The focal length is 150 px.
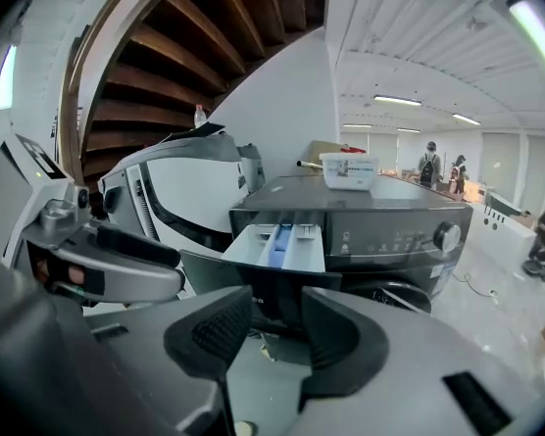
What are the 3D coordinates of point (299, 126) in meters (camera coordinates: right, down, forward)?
(0.282, -0.976, 1.423)

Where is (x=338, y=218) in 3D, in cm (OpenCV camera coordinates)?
(11.7, 0.2, 24.7)

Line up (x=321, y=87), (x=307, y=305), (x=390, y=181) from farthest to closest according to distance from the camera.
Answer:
(x=321, y=87)
(x=390, y=181)
(x=307, y=305)

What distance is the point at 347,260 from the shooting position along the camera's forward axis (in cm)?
26.8

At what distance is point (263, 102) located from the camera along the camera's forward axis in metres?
1.353

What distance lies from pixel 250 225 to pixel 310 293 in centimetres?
24.0

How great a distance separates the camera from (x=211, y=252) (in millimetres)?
540

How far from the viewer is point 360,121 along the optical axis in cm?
405.7

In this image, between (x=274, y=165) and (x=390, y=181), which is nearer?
(x=390, y=181)

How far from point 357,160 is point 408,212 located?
0.180 meters

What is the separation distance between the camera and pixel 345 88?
2.494 m

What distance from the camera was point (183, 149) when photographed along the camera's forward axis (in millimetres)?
437

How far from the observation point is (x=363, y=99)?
281.7cm

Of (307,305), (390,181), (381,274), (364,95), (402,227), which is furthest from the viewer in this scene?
(364,95)

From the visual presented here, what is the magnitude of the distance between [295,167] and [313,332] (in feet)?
5.427

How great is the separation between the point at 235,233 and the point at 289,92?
168.0cm

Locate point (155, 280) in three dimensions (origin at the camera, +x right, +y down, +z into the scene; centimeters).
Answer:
(-8.7, 4.6, 8.9)

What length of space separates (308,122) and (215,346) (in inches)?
69.57

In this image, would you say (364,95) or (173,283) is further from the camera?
(364,95)

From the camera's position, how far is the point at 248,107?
4.552 feet

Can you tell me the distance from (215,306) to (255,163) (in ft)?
4.346

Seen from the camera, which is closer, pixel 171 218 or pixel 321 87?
pixel 171 218

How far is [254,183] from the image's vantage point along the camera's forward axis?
124.2cm
